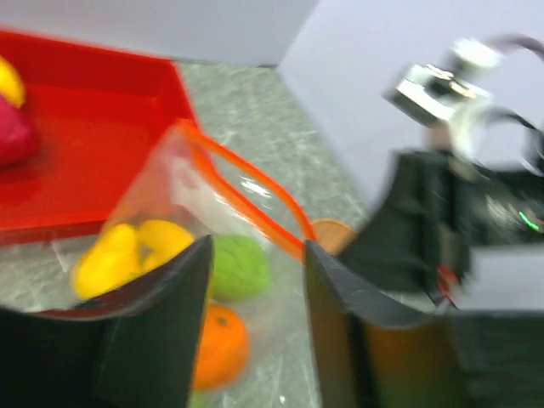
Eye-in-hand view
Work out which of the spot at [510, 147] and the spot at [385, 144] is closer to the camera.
The closer one is the spot at [510, 147].

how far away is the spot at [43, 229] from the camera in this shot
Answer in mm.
338 mm or so.

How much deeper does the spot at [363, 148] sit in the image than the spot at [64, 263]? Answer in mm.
It's 396 mm farther away.

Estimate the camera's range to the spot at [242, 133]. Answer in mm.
Close to 683 mm.

